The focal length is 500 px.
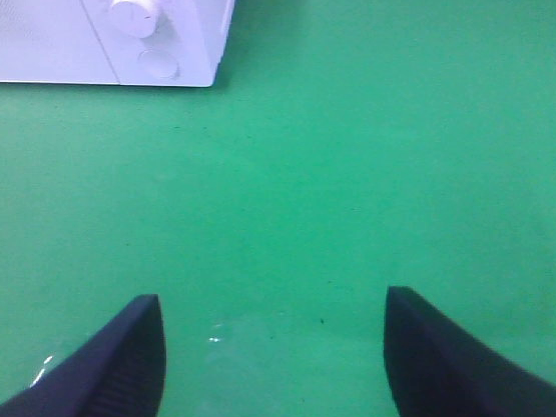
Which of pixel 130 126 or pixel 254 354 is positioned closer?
pixel 254 354

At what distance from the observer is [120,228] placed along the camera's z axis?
0.420 meters

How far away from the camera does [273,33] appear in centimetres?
51.9

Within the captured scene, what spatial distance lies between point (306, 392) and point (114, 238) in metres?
0.197

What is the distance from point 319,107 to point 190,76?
0.122 meters

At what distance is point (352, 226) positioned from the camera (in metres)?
0.414

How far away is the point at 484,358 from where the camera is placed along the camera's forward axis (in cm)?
9.0

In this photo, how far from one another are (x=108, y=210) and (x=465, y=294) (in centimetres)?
29.6

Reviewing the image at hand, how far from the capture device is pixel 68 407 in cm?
7.5

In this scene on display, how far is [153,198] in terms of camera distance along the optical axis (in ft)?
1.419

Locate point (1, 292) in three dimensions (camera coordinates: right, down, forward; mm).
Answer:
(-220, 67, 399)

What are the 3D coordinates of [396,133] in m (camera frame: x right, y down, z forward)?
(0.107, -0.068, 0.455)

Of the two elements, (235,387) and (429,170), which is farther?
(429,170)

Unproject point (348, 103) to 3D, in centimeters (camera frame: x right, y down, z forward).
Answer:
(6.6, -10.0, 47.3)

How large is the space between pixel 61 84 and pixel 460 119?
384mm

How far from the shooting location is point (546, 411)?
74 millimetres

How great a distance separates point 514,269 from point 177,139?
30.2cm

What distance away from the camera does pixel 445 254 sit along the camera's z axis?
40.0cm

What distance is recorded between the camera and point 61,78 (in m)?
0.473

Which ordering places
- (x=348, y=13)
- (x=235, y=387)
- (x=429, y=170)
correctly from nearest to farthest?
(x=235, y=387)
(x=429, y=170)
(x=348, y=13)

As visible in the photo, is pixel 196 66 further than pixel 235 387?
Yes

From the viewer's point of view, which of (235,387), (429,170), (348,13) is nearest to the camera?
(235,387)

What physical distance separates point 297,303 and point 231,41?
0.936 feet
